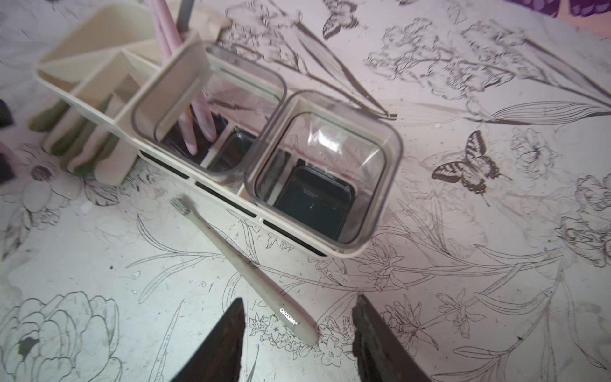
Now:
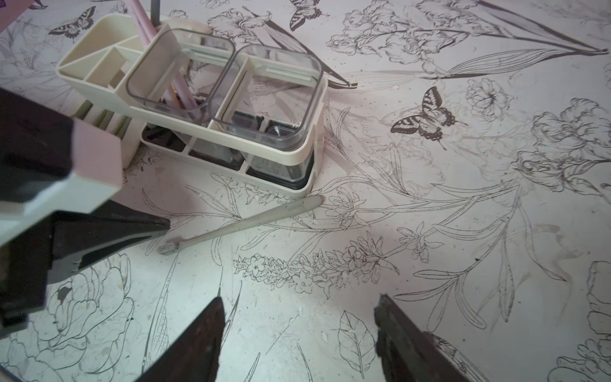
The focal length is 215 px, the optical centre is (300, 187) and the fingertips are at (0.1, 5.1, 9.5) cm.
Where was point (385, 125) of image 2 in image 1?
[426, 169]
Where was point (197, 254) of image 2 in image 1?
[205, 307]
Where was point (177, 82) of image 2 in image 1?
[198, 104]
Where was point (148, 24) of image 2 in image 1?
[172, 29]
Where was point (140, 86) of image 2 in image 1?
[149, 114]
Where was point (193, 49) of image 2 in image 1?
[225, 69]
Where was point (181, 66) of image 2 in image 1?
[205, 84]
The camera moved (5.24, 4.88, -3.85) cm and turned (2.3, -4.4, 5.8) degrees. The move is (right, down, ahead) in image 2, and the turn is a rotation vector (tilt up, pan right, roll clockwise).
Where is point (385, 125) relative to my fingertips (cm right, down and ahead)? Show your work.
Match in image 1: (426, 169)
Lens distortion: small
Without the rotation = (426, 169) rotated by (-2.3, 4.4, -5.8) degrees = (447, 163)
Shift in x = 447 - 385 = 62 px
Pixels from centre = 447 - 300 = 147 px
Depth = (focal length · move right - pixels from centre · move ahead) / shift = (215 · 5.24 - 147 · (-3.85)) / 62 = (1126.6 - (-565.95)) / 62 = 1692.55 / 62 = 27.3 cm
Right of the camera ≈ 10.9 cm
Down from the camera ≈ -7.4 cm
From the fingertips = (right, down, depth) - fingertips = (10.9, -7.4, 27.3) - (0.1, 5.1, 9.5) = (10.8, -12.5, 17.8) cm
Between the fingers? no
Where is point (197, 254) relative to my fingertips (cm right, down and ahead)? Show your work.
Match in image 1: (205, 307)
Lens distortion: small
Without the rotation = (205, 307) rotated by (-2.3, 4.4, -5.8) degrees = (235, 323)
Shift in y = 323 - 254 = 69 px
Pixels from centre = 323 - 187 = 136 px
Depth = (focal length · move down - pixels from centre · move ahead) / shift = (215 · 4.88 - 136 · (-3.85)) / 69 = (1049.2 - (-523.6)) / 69 = 1572.8 / 69 = 22.8 cm
Right of the camera ≈ -10.9 cm
Down from the camera ≈ 6.7 cm
From the fingertips = (right, down, depth) - fingertips = (-10.9, 6.7, 22.8) - (0.1, 5.1, 9.5) = (-11.0, 1.6, 13.3) cm
Between the fingers? no
